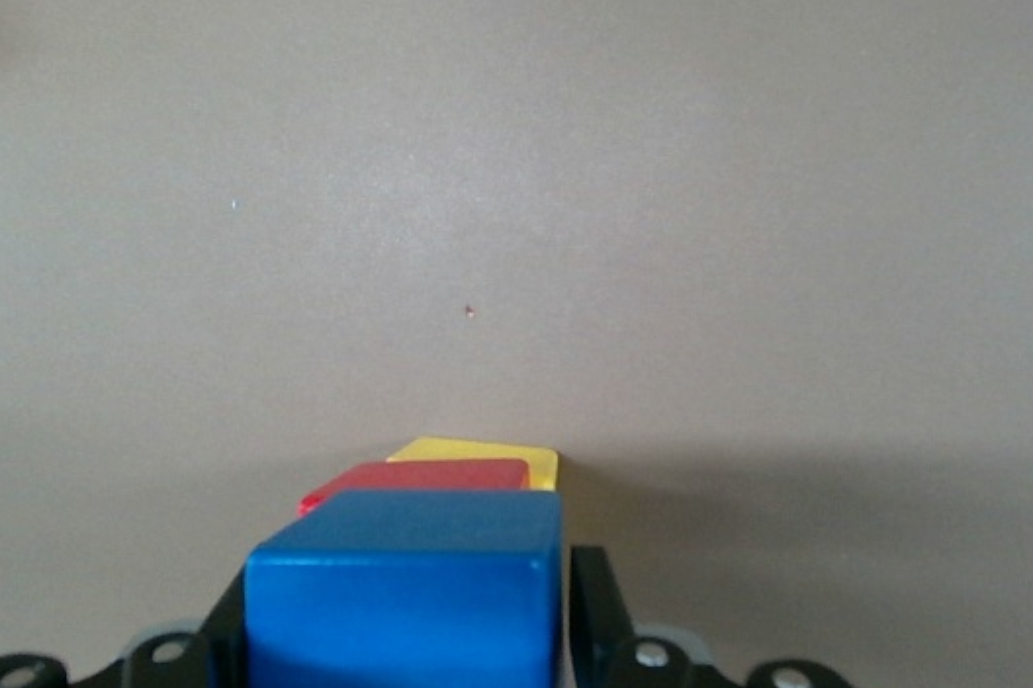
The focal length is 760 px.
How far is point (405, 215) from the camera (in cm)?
26.9
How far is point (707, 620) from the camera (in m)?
0.253
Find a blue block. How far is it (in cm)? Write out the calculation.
Location: (402, 610)
Opposite edges: (247, 633), (558, 633)
Apparent size = 558 - 247 = 311 px
True size ≈ 4.9 cm
Distance from the camera = focal length · true size / apparent size = 760 · 4.9 / 311 = 12.0 cm
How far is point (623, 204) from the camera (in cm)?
25.9
